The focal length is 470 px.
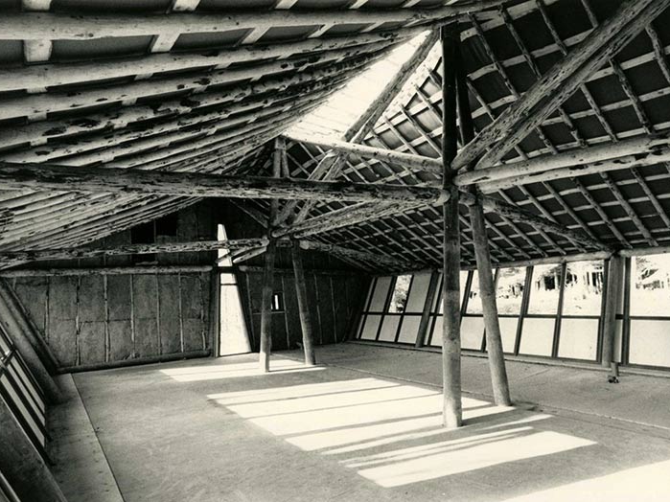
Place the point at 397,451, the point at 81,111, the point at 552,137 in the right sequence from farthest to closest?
the point at 552,137 > the point at 397,451 > the point at 81,111

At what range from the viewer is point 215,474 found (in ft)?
16.2

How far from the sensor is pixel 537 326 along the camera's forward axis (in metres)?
11.6

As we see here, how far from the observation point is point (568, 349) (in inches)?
424

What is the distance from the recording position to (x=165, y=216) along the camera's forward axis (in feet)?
46.0

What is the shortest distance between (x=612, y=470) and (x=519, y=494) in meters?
1.17

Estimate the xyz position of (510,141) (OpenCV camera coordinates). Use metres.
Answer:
(2.17, -1.36, 5.71)

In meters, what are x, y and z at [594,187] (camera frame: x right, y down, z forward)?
(4.88, -1.20, 8.62)

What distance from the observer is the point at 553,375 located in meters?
9.56

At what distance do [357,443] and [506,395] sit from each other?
2.67 meters

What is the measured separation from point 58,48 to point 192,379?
889cm

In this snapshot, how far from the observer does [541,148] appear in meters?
8.09

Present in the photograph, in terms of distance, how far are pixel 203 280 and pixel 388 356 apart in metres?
6.06

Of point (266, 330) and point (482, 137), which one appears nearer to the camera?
point (482, 137)

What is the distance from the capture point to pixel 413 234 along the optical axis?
13141mm

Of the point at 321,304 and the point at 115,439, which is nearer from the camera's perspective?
the point at 115,439

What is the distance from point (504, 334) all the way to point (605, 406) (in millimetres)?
5393

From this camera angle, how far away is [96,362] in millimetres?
12420

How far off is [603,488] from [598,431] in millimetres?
1807

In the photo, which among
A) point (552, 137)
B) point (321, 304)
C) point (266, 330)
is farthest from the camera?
point (321, 304)

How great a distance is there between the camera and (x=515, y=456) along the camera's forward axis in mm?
5071

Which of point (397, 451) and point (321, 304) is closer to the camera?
point (397, 451)

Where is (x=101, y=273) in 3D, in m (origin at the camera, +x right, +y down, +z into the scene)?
(-6.34, 0.61, 12.82)
